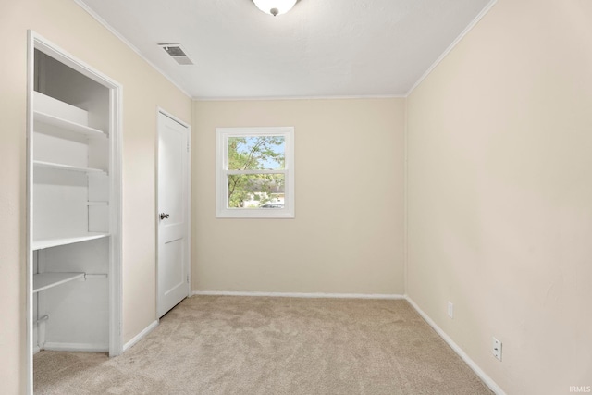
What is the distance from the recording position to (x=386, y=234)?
3.74m

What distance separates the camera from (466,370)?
2152 mm

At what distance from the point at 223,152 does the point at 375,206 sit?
6.75 ft

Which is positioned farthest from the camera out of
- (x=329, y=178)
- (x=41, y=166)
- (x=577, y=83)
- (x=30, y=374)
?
(x=329, y=178)

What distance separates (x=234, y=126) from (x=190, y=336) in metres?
2.45

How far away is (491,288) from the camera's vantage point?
6.42ft

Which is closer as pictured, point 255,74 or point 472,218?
point 472,218

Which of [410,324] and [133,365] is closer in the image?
[133,365]

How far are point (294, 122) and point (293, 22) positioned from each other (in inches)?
65.9

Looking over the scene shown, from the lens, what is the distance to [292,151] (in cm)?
379

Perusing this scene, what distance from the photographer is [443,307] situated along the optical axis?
8.70 feet

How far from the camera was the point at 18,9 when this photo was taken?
1570mm

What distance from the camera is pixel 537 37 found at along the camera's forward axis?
5.12 ft

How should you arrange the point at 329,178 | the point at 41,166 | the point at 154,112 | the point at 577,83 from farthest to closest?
the point at 329,178 → the point at 154,112 → the point at 41,166 → the point at 577,83

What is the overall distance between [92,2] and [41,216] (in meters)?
1.53

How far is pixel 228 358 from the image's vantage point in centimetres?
232

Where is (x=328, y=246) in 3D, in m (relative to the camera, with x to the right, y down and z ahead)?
(0.41, 0.62, 3.78)

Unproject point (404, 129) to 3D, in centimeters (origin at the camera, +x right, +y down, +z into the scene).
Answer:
(135, -84, 371)

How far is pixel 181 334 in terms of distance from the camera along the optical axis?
2.74 meters

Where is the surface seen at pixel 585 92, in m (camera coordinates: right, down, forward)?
(1.27, -0.46, 1.31)

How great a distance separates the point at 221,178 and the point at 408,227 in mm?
2415

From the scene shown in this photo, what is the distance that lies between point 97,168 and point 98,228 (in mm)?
486
